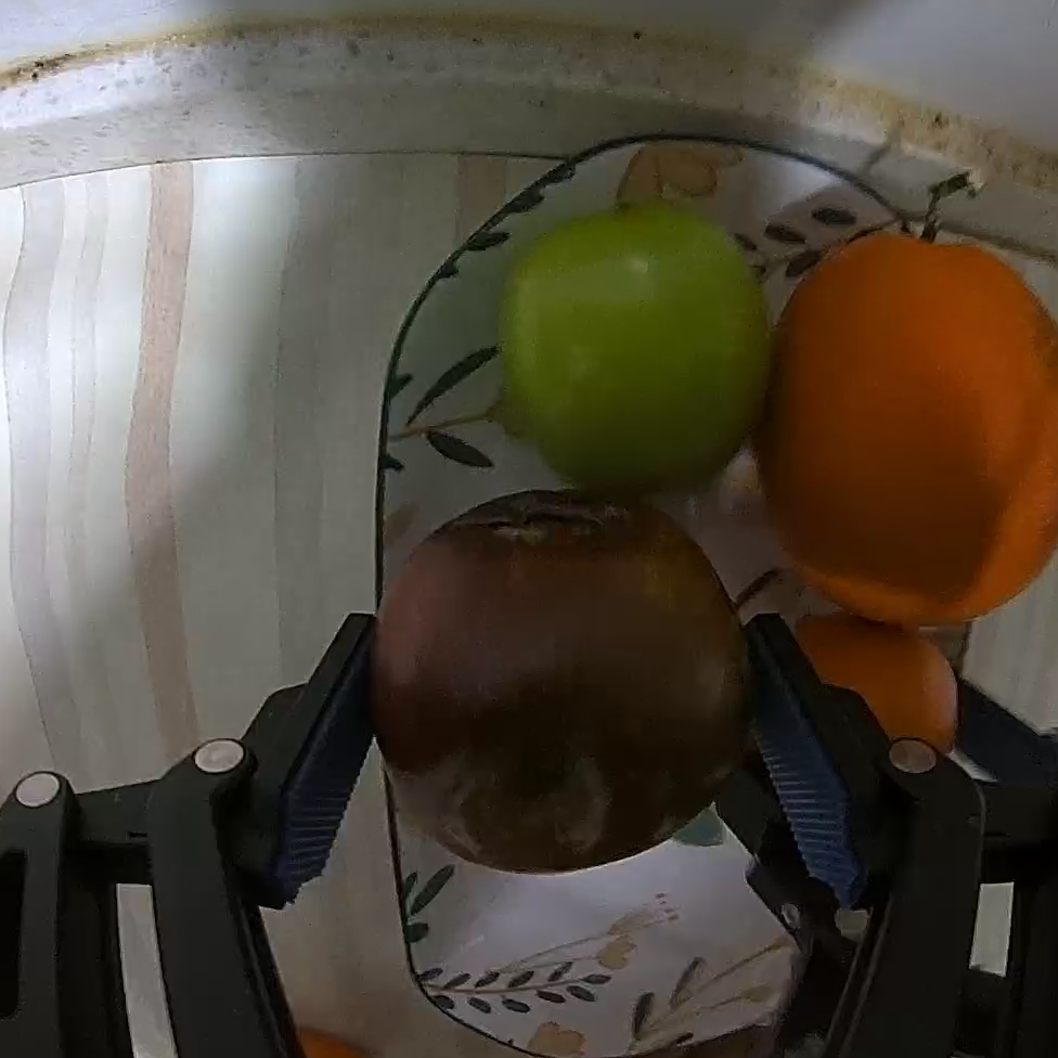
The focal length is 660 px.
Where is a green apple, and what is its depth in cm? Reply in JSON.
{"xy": [632, 348], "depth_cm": 10.5}
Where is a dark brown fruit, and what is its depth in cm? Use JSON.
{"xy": [556, 679], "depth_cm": 8.2}
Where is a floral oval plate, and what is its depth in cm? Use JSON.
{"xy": [610, 982], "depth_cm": 16.5}
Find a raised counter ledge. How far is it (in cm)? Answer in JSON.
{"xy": [339, 82], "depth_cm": 11.0}
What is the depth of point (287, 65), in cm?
10.6
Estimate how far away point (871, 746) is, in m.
0.073
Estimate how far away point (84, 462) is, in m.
0.140
